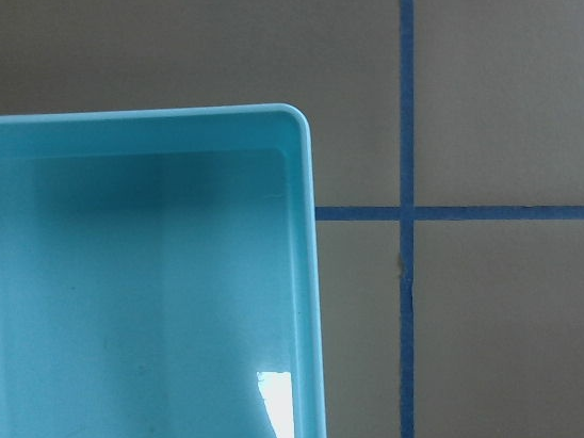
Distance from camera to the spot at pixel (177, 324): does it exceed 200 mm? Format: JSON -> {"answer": true}
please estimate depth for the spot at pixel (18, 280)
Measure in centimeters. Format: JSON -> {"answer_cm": 35.5}
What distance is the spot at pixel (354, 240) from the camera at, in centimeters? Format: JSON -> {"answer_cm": 35.9}
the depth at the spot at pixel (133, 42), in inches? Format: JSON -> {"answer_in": 13.9}
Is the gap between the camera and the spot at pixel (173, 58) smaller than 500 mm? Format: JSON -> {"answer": true}
